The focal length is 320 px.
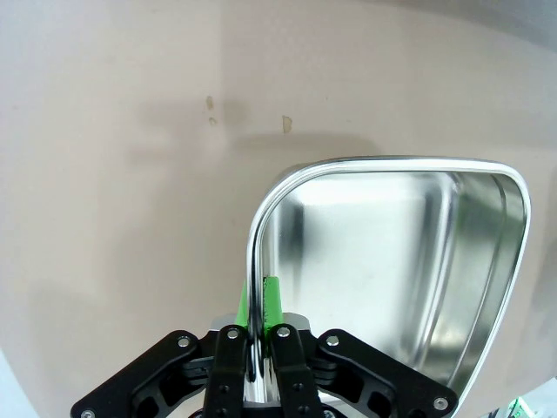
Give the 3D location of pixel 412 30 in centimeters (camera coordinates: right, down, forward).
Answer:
(11.4, -15.0, 20.7)

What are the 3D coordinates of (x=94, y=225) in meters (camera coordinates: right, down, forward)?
(-0.149, 0.009, 0.238)

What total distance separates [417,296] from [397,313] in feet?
0.076

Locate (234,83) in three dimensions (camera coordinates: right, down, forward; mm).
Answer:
(-27, -96, 215)

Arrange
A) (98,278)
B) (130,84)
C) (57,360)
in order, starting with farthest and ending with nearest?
(57,360) → (98,278) → (130,84)

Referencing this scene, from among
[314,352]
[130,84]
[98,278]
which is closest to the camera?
[314,352]

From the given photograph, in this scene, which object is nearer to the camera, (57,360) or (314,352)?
(314,352)

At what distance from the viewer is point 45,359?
0.273m

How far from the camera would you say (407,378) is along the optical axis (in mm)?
86

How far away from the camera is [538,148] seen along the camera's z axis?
23.2cm

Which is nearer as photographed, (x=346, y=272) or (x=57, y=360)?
(x=346, y=272)

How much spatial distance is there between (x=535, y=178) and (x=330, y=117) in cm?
22.8

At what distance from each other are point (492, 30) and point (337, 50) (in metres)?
0.162

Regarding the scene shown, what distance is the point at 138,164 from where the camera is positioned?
0.745 feet

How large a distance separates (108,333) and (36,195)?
0.482 ft

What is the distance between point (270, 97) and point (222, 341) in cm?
17.4

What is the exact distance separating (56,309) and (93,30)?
26.4 cm

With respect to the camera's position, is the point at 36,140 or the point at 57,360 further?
the point at 57,360

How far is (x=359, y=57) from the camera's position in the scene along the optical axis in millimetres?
213

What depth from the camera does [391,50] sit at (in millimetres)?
212

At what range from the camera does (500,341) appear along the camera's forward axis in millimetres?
289

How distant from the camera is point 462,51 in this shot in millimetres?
210

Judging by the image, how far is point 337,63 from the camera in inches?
8.41
